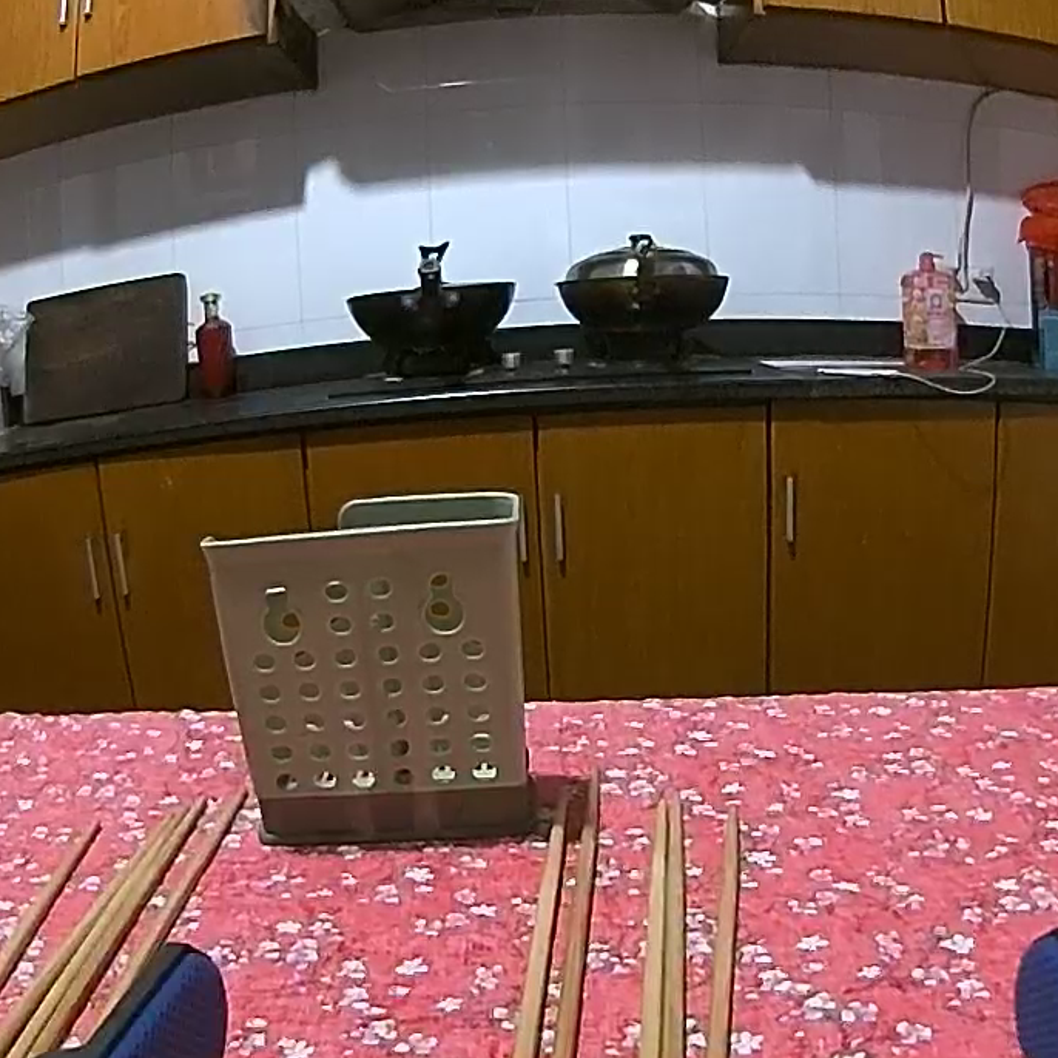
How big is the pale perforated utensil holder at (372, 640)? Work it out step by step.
True span: about 15.5 cm
Edge pixels: (360, 499), (376, 840)
Span in the image = sqrt((376 - 360)^2 + (840 - 499)^2) = 341 px
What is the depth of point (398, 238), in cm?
184.7
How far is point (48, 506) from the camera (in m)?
1.42
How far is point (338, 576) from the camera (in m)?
0.37
